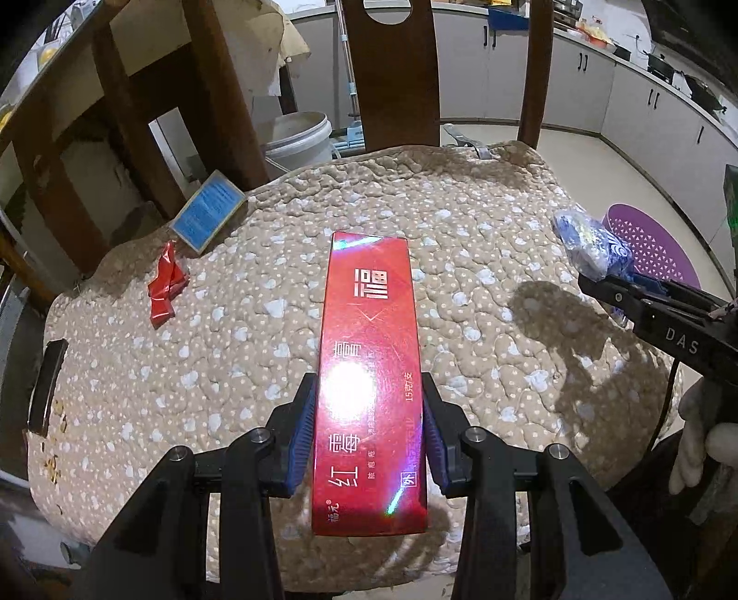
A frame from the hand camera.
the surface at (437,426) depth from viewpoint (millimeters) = 81
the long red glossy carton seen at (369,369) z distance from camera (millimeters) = 104
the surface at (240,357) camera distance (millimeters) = 199
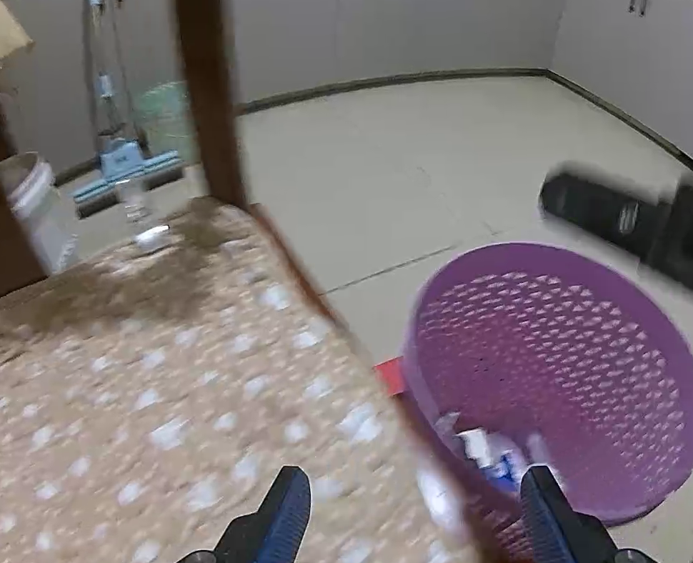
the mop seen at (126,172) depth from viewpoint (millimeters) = 1108
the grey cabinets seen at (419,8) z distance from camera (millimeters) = 1456
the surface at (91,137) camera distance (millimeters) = 1212
